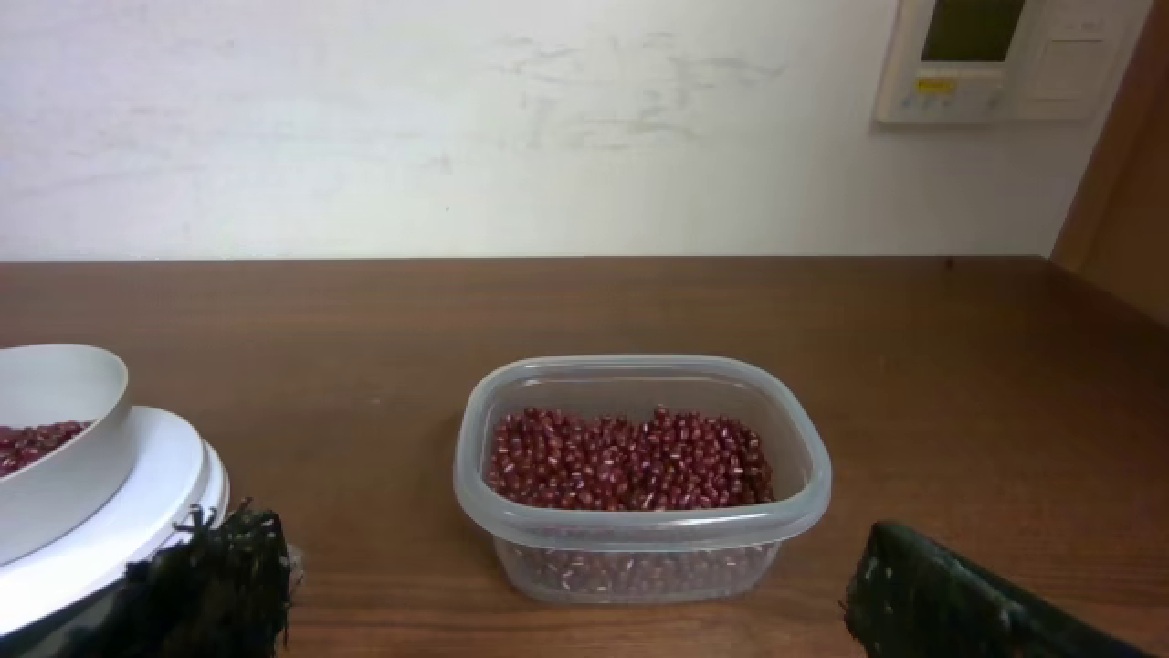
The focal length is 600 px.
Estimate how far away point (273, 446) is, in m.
0.364
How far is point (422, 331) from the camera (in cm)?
49.0
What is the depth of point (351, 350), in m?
0.462
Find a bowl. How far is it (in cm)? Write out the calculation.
Location: (713, 567)
Endpoints: (455, 478), (830, 478)
Span in pixels = 830 - 455 = 375 px
Real span ≈ 15.3 cm
Depth = focal length × real span / span in pixels = 600 × 15.3 / 375 = 24.5 cm
